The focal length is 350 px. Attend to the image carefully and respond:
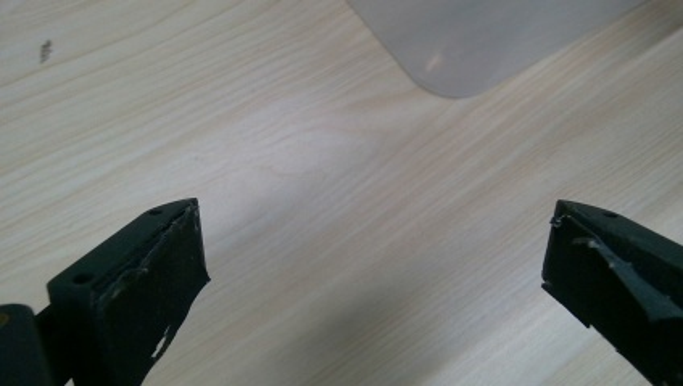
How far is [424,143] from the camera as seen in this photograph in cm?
17.8

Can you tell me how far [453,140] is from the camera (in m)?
0.179

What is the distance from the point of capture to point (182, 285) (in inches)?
3.19

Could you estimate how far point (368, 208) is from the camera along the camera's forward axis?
16.7 centimetres

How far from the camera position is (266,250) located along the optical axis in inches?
6.28

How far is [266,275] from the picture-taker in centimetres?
15.6

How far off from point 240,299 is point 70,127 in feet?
0.420

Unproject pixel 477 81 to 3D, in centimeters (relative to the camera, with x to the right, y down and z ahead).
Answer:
(7.5, -6.2, 19.1)

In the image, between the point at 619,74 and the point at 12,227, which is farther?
the point at 619,74

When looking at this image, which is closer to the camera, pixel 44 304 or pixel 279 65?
pixel 44 304

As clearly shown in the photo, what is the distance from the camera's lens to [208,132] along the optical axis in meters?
0.179

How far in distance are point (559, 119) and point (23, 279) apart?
0.884ft

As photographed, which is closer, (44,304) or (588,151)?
(44,304)

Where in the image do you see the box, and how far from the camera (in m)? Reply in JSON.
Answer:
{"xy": [484, 41], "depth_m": 0.200}

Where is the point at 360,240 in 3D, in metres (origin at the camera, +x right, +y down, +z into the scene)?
(0.008, 0.022, 0.162)

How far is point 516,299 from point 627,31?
17.6cm

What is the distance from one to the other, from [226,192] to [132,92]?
80mm

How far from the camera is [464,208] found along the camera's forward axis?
0.549 ft
